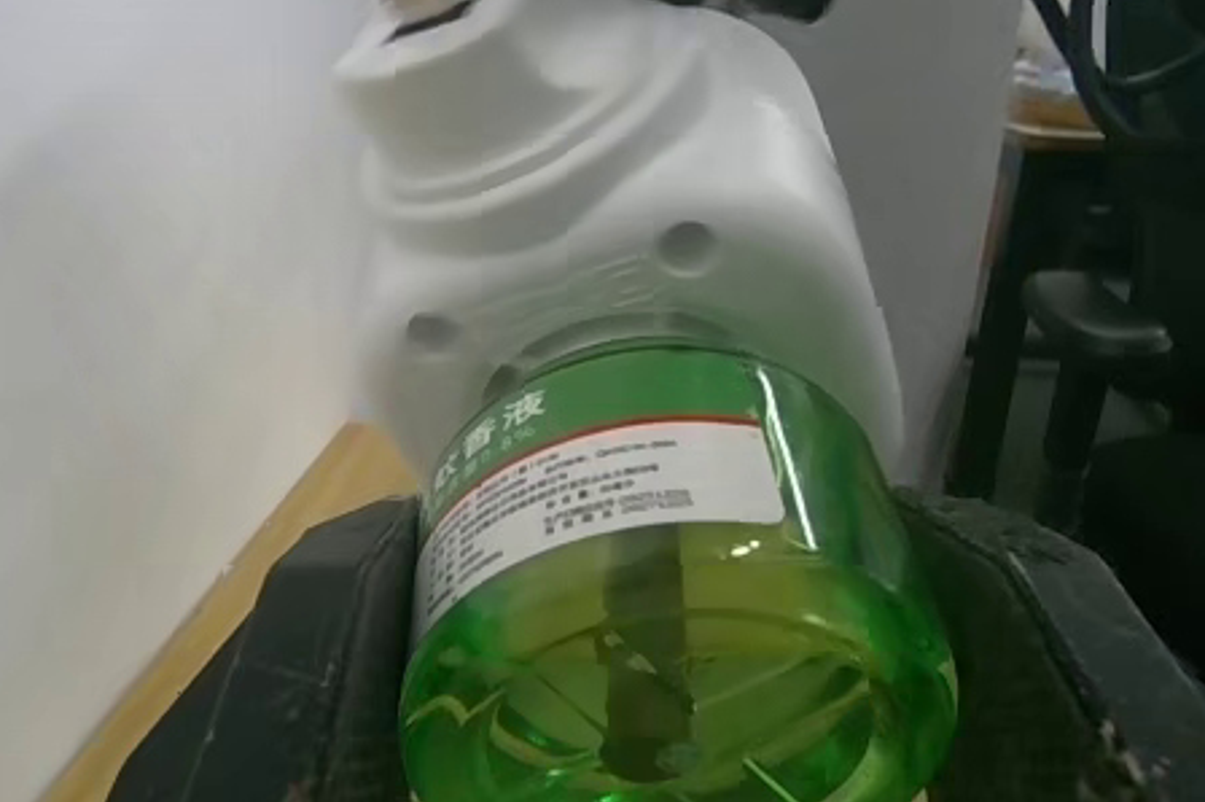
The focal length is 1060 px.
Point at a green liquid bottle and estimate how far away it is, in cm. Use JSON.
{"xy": [684, 676], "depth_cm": 7.2}
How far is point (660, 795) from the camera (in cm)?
8.1
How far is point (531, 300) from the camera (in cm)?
9.1
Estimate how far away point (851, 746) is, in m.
0.077
